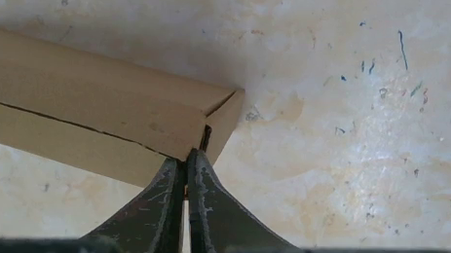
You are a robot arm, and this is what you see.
[INFO] fingers to the plain brown corrugated-cardboard box located at (101,113) forward along the gripper's axis: 22 millimetres.
[INFO] sideways offset of the plain brown corrugated-cardboard box located at (101,113) from fingertips: 34 millimetres to the left.
